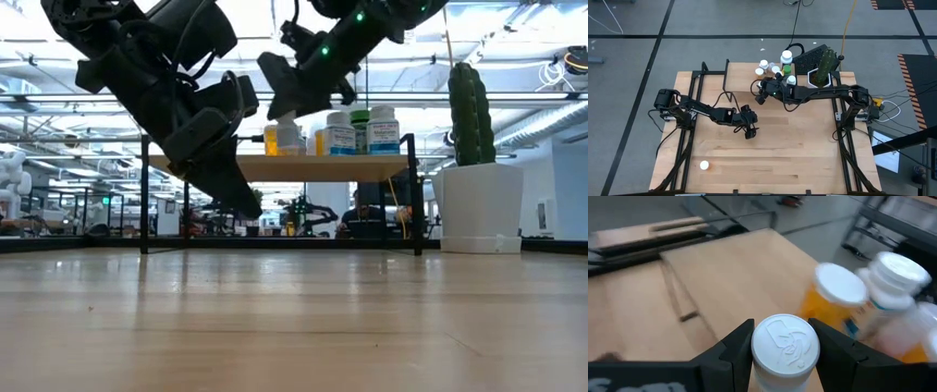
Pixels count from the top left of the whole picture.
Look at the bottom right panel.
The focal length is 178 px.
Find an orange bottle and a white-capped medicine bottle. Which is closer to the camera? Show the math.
Orange bottle: pixel (831, 299), depth ~ 13.5 cm
White-capped medicine bottle: pixel (785, 342), depth ~ 8.0 cm
Compare the depths: 8.0 < 13.5
Answer: white-capped medicine bottle
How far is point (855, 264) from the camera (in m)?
2.159
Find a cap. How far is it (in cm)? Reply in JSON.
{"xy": [758, 345], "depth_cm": 7.9}
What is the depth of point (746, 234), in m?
0.307
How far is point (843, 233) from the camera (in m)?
2.726
